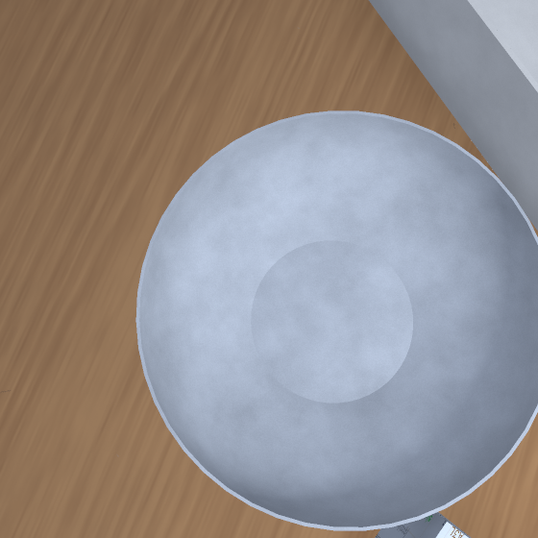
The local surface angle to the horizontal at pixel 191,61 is 0°.
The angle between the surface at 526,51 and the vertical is 90°.
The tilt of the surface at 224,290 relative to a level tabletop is 29°.
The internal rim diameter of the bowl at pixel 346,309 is 0.246 m.
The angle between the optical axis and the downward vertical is 9°.
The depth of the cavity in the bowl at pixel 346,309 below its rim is 0.083 m.
